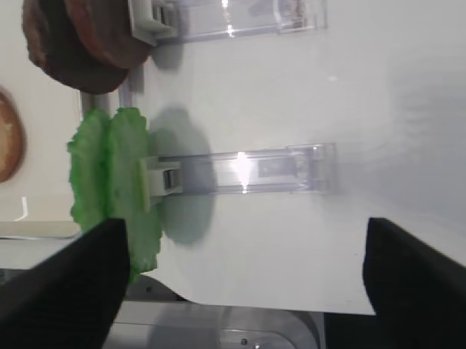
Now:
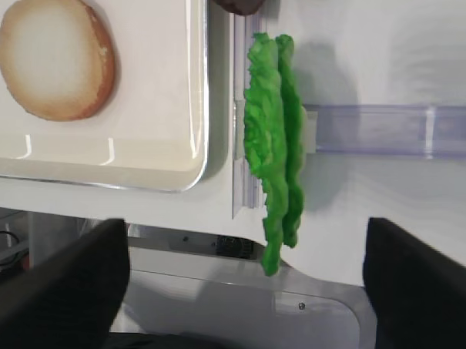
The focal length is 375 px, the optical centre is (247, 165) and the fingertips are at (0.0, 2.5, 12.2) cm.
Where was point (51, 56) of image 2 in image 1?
out of view
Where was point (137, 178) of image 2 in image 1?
[43, 229]
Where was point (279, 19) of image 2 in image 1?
[145, 93]
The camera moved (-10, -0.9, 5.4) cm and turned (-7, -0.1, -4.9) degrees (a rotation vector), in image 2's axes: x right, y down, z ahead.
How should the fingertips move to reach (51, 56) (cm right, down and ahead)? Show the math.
Same point in image 1: out of view, so can't triangulate
Depth by eye ≈ 28.2 cm
Right of the camera ≈ -14.6 cm
Down from the camera ≈ -8.1 cm
Offset = (right, down, depth) - fingertips = (-14.6, -8.1, 28.2) - (0.0, 2.5, 12.2) = (-14.6, -10.6, 16.0) cm
Between the fingers? no
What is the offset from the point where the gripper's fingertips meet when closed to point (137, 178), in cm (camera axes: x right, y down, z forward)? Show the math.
Same point in image 1: (43, 229)
Lens distortion: small
Corrected for the turn = (43, 229) rotated by (7, 0.1, 4.9) degrees = (43, 165)
Shift in x = 43 - 137 = -94 px
Pixels from centre = 43 - 247 = -204 px
Depth = (focal length * move right - pixels from centre * move ahead) / shift = (375 * (-10) - (-204) * 5.4) / (-94) = (-3750 - (-1101.6)) / (-94) = -2648.4 / (-94) = 28.2 cm
Right of the camera = (x - centre x) * depth / focal length = (137 - 247) * 28.2 / 375 = -8.3 cm
Down from the camera = (y - centre y) * depth / focal length = (178 - 165) * 28.2 / 375 = 1.0 cm
Offset = (right, down, depth) - fingertips = (-8.3, 1.0, 28.2) - (0.0, 2.5, 12.2) = (-8.3, -1.5, 16.0) cm
Between the fingers? no
